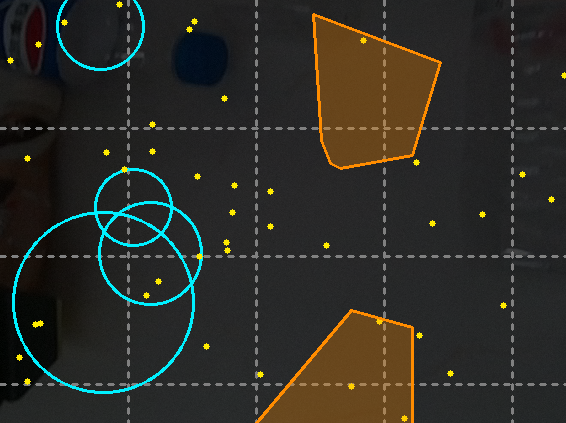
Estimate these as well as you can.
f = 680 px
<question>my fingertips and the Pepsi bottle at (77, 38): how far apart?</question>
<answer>332 millimeters</answer>
